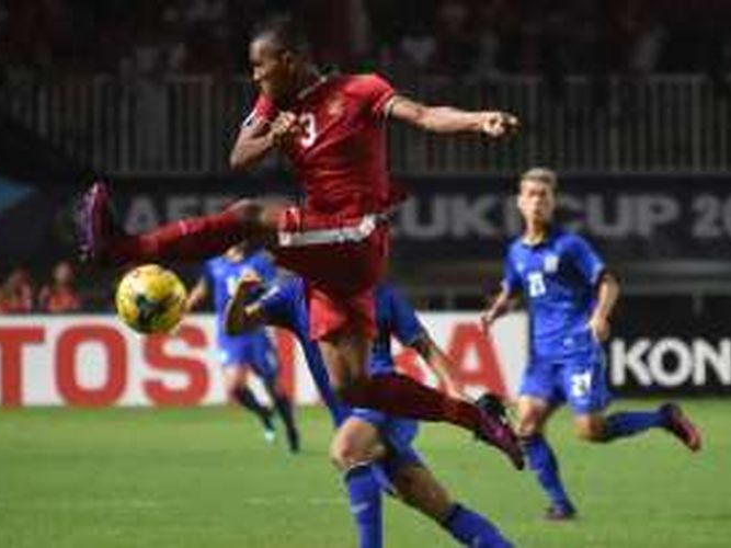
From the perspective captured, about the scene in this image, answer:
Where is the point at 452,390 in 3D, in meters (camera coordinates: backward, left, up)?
(-20.86, -0.39, -0.52)

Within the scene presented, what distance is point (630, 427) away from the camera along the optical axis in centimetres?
2771

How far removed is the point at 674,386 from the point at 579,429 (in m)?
17.9

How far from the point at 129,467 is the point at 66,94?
15.4 m

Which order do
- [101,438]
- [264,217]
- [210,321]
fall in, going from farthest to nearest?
[210,321] → [101,438] → [264,217]

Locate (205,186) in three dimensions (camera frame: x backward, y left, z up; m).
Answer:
(-47.41, 1.62, 0.88)

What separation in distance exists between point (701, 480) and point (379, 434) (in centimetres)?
1111

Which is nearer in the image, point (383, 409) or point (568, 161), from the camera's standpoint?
point (383, 409)

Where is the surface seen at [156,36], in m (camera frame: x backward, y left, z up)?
(-49.63, 2.22, 2.52)

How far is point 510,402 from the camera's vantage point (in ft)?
141

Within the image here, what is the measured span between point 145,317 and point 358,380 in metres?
0.99

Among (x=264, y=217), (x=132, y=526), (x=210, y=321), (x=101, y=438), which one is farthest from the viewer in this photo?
(x=210, y=321)

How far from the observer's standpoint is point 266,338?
130 ft

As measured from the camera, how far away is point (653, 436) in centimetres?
3974

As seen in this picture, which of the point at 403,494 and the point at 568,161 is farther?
the point at 568,161

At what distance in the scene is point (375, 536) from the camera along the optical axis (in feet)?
64.3

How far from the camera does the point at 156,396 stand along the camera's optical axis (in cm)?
4538

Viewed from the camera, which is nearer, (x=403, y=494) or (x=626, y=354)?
(x=403, y=494)

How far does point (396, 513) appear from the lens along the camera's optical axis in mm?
26734

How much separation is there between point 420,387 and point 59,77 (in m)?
29.2

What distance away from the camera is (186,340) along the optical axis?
45317 mm

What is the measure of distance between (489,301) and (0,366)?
5181 mm

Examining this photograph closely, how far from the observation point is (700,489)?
95.4 feet
